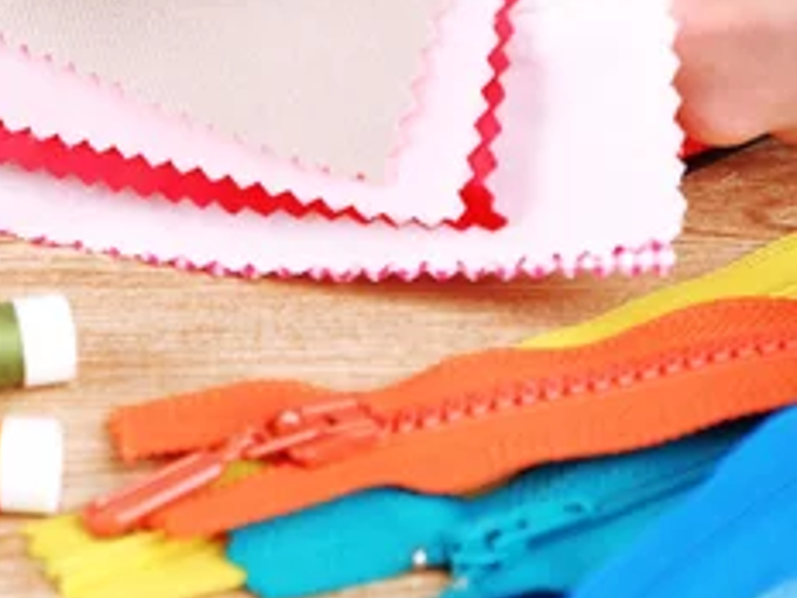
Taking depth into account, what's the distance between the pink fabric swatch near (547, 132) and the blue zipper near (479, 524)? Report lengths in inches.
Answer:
around 2.9 inches
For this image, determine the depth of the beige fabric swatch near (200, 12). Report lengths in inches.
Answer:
around 23.6 inches
